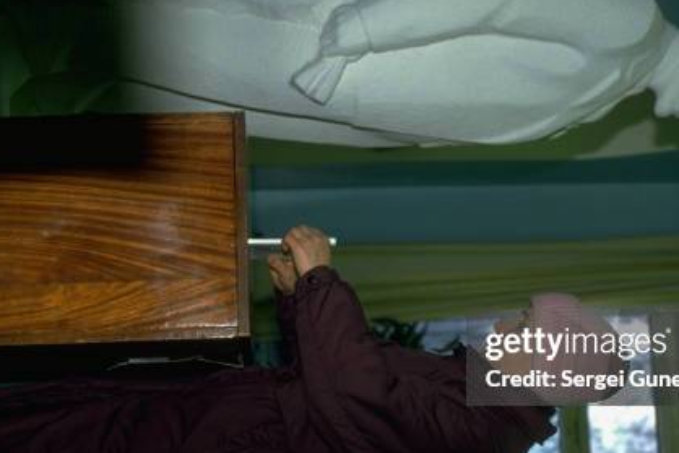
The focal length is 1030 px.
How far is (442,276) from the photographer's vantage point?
3576mm

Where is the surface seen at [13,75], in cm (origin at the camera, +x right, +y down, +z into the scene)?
(-57, -26, 183)

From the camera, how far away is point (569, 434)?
3603 mm

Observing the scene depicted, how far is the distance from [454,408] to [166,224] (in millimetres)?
442

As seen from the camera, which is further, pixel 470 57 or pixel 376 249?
pixel 376 249

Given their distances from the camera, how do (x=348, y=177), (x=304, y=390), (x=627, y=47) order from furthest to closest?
(x=348, y=177)
(x=627, y=47)
(x=304, y=390)

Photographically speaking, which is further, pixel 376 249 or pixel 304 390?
pixel 376 249

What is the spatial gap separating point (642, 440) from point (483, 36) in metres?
2.45

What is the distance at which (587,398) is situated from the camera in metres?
1.37

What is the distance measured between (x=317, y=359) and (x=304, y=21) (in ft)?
1.98

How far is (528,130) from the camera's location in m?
1.71

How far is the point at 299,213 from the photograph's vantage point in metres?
3.60

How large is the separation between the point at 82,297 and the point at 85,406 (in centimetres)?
17

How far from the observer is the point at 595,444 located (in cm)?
363

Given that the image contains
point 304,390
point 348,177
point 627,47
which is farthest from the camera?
point 348,177

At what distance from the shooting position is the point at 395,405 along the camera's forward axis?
125 centimetres

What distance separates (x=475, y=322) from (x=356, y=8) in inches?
88.1

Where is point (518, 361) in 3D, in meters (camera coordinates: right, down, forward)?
(0.24, 0.18, 1.37)

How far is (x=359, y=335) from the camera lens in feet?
4.12

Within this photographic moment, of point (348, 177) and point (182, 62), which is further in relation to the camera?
point (348, 177)

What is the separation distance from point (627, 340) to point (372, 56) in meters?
0.58

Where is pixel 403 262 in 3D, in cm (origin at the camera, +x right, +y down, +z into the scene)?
(23, 13, 361)

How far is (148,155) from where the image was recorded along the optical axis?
4.49ft
